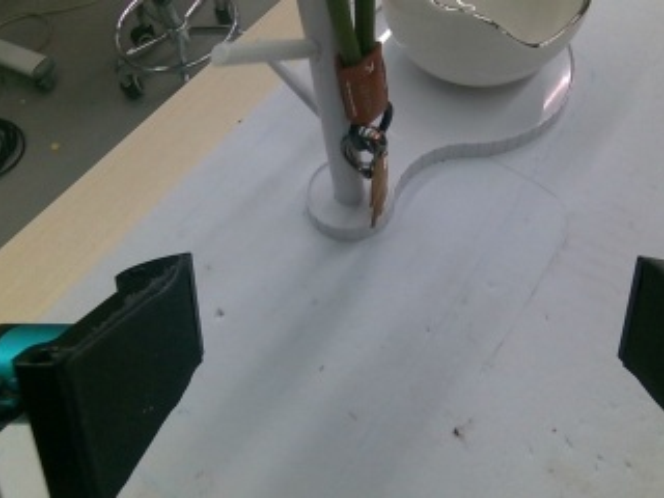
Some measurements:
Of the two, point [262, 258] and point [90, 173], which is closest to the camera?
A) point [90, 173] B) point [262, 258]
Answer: B
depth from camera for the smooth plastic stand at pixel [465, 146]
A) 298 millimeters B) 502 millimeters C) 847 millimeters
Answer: A
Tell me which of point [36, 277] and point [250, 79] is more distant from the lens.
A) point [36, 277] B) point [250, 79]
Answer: B
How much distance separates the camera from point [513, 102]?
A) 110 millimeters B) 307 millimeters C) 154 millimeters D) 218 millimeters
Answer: B
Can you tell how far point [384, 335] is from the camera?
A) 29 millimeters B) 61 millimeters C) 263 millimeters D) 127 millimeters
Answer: C
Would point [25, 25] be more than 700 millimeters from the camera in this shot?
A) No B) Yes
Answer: B
